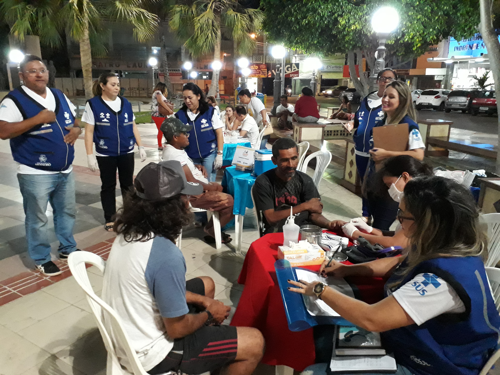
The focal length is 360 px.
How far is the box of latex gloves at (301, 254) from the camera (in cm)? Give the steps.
Edges: (277, 255), (325, 252)
Actual span ~ 28.1 cm
Span in pixels = sqrt((325 - 277)**2 + (255 - 252)**2) = 48 px
Distance = focal length * actual span / span in pixels = 360 * 28.1 / 48 = 210.8 cm
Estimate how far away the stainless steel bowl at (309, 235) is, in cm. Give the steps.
Edges: (299, 232), (321, 232)
Actual span ~ 14.4 cm
Span in pixels = 321 - 299 = 22 px
Distance = focal length * actual span / span in pixels = 360 * 14.4 / 22 = 235.6 cm
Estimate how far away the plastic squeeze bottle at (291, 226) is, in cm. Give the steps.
Edges: (292, 206), (293, 241)
Actual span ~ 22.1 cm
Span in pixels = sqrt((293 - 292)**2 + (241 - 206)**2) = 35 px
Distance = focal length * actual span / span in pixels = 360 * 22.1 / 35 = 227.3 cm
